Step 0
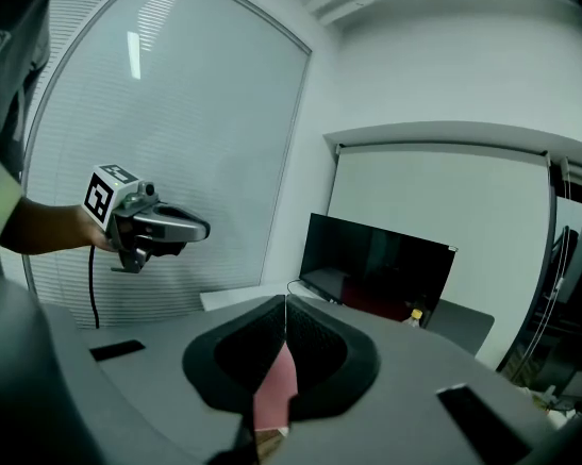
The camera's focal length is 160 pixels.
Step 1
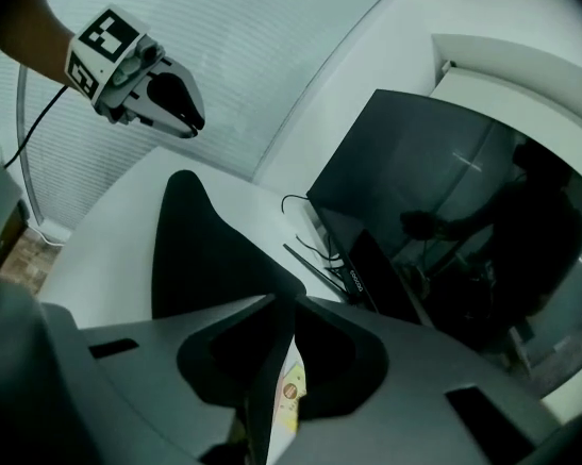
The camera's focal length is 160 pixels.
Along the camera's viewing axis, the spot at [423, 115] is 20.7 cm out.
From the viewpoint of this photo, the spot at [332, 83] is 41.0 cm away.
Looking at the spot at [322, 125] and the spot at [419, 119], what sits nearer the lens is the spot at [419, 119].
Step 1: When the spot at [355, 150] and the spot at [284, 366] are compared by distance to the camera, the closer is the spot at [284, 366].
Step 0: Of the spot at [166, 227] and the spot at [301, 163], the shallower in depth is the spot at [166, 227].
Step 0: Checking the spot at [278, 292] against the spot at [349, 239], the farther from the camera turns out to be the spot at [278, 292].
